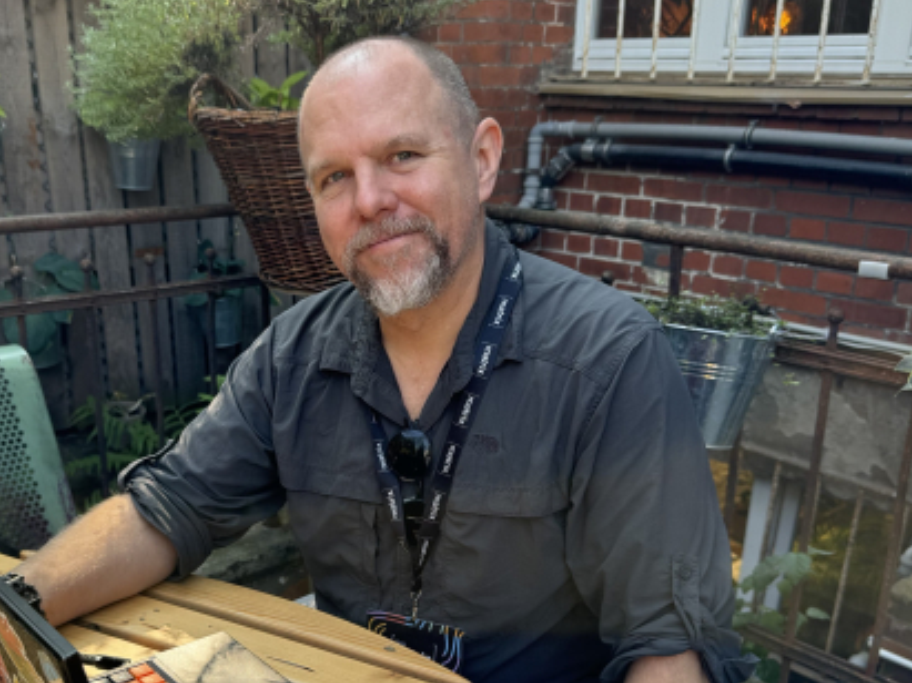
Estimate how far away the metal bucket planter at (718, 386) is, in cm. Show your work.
Endpoints: (716, 330), (716, 450)
True size ≈ 31.1 cm
Apparent size = 450 - 330 = 120 px
Focal length ≈ 940 px
Distance from the camera = focal length * true size / apparent size = 940 * 31.1 / 120 = 243.6 cm
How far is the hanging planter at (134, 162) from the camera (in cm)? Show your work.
Endpoints: (134, 139), (134, 191)
True size ≈ 21.5 cm
Apparent size = 191 - 139 = 52 px
Distance from the camera = focal length * true size / apparent size = 940 * 21.5 / 52 = 388.7 cm
